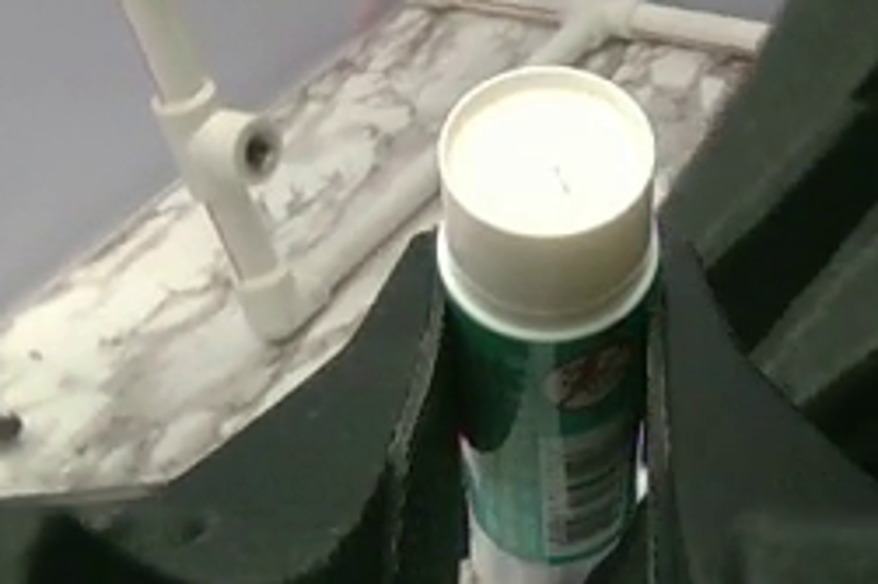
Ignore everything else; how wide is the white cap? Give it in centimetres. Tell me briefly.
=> Maybe 1.6 cm.
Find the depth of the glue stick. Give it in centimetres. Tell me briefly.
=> Roughly 10.8 cm.
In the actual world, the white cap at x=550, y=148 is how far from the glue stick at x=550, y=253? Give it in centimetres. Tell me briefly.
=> roughly 0.9 cm
